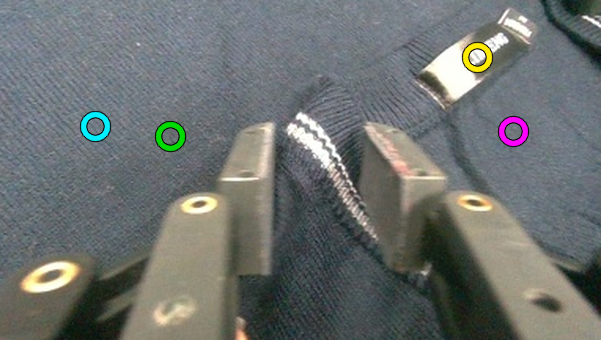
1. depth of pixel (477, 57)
13.0 cm.
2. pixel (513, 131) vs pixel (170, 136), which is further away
Pixel (513, 131).
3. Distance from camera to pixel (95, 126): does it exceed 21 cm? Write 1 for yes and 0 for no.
0
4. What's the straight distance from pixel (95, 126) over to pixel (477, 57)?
13.2 cm.
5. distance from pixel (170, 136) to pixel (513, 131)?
12.1 cm.
